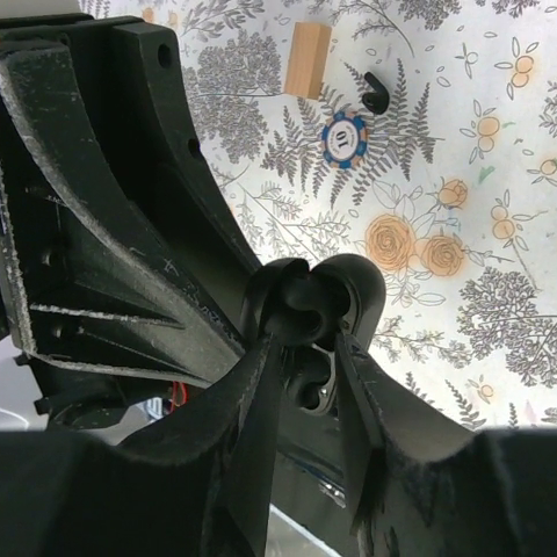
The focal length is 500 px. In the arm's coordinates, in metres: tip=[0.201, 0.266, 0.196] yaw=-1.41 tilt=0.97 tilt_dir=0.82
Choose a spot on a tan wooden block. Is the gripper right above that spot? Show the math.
Tan wooden block: pixel (310, 40)
Going straight down, the gripper lands at: (530, 274)
Offset right in the image ≈ -0.154 m
Offset up in the image ≈ 0.156 m
Image right, in the arm's axes = (cos(yaw), sin(yaw)) = (cos(-1.41), sin(-1.41)) = (0.160, -0.987)
Image up, in the arm's axes = (-sin(yaw), cos(yaw)) = (0.987, 0.160)
Move = offset right * image right + offset up * image up = -0.154 * (0.160, -0.987) + 0.156 * (0.987, 0.160) = (0.129, 0.177) m
Goal = tip + move = (0.201, 0.266) + (0.129, 0.177) = (0.330, 0.443) m
Distance to move = sqrt(0.129^2 + 0.177^2) = 0.219 m
Lined up (within 0.02 m)? 0.219 >= 0.02, so no
